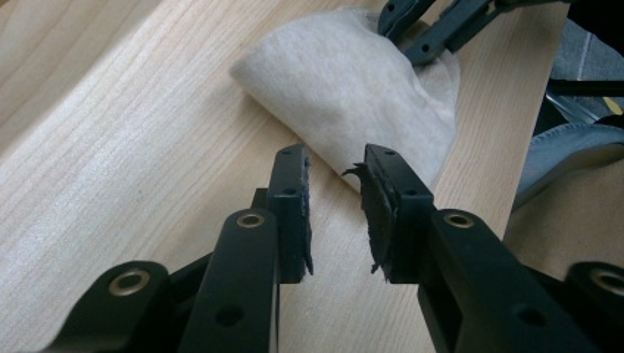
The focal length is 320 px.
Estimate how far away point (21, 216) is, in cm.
11.1
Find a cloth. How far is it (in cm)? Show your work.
Pixel: (330, 77)
Opposite edges: (258, 45), (453, 142)
Apparent span = sqrt((453 - 258)^2 + (142 - 45)^2) = 218 px
Real span ≈ 8.7 cm
Depth = focal length * real span / apparent span = 320 * 8.7 / 218 = 12.8 cm
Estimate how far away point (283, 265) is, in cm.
8.2
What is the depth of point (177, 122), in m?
0.134
